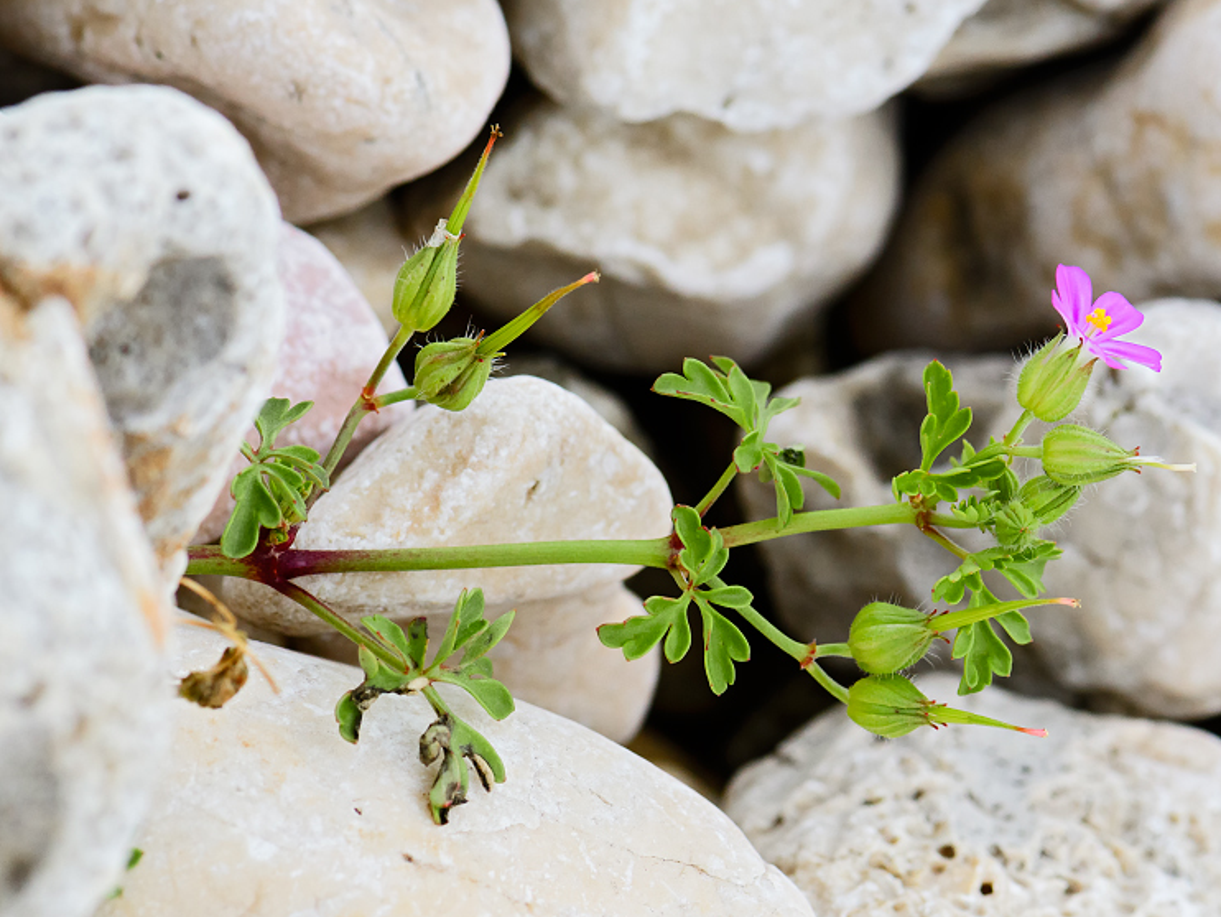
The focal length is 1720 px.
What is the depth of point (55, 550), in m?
0.107
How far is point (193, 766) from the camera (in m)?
0.143
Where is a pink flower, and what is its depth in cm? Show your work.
Location: (1101, 321)
Endpoints: (1055, 275), (1160, 371)
Span in pixels = √((1160 - 1055)² + (371 - 275)²) = 142 px
Actual span ≈ 1.2 cm
Depth = focal length · actual span / span in pixels = 1720 · 1.2 / 142 = 14.5 cm
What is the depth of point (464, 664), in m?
0.147
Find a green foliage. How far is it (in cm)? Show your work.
Location: (751, 427)
Endpoints: (688, 359), (835, 498)
Span in pixels = √((835 - 688)² + (498 - 359)²) = 202 px
Actual span ≈ 1.8 cm
Depth = focal length · actual span / span in pixels = 1720 · 1.8 / 202 = 15.3 cm
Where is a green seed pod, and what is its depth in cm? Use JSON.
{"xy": [1083, 456], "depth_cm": 14.3}
